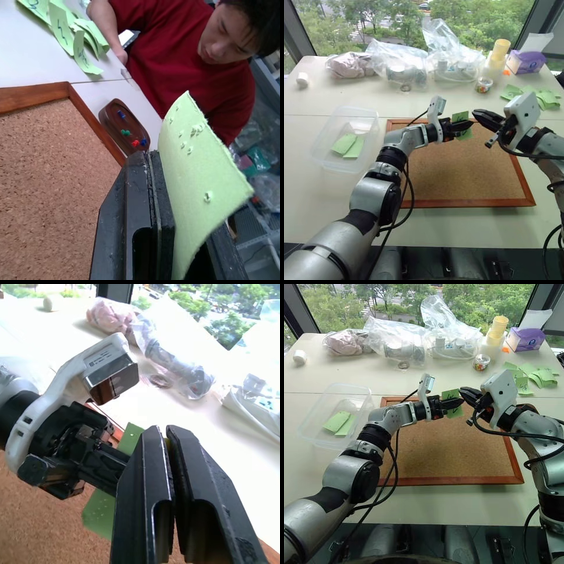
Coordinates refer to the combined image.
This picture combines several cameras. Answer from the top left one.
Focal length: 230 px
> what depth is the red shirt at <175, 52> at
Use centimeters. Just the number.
73
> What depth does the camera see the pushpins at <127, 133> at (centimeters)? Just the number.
32
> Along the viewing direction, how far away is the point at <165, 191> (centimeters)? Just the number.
7
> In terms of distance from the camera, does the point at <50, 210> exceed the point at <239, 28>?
No
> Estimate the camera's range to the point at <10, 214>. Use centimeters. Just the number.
12
